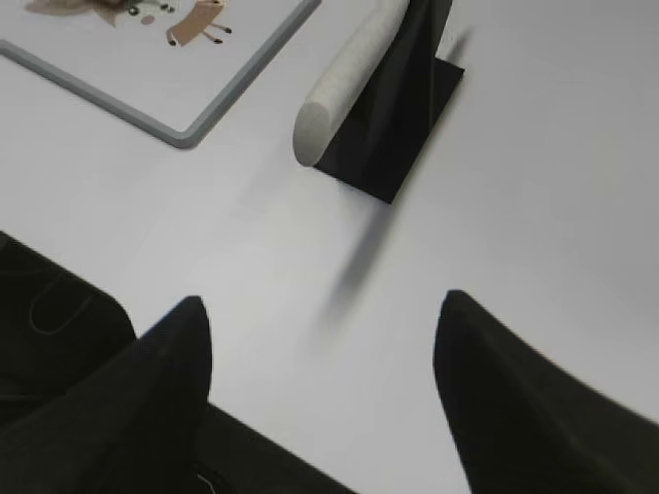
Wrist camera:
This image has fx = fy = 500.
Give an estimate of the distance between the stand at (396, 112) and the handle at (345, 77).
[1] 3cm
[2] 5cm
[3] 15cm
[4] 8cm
[3] 15cm
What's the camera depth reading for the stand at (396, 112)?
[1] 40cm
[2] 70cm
[1] 40cm
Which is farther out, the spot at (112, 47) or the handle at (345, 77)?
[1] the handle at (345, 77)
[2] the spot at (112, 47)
[2] the spot at (112, 47)
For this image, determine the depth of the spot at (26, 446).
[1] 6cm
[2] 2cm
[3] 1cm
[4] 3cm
[1] 6cm
